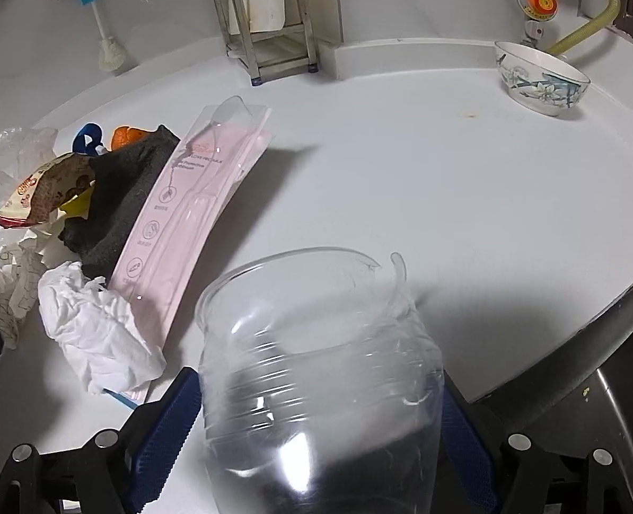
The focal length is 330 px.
Looking at this photo, is the point at <466, 146> farther from the camera than the point at <238, 237>?
a) No
b) Yes

b

When you look at this picture and think about how far things are from the camera, which would you say is nearer, the point at <520, 96> or the point at <552, 229>?
a) the point at <520, 96>
b) the point at <552, 229>

b

Give the 3D distance separating the point at <151, 65> and the point at <520, 96>.
a) 0.54 m
b) 1.16 m

a

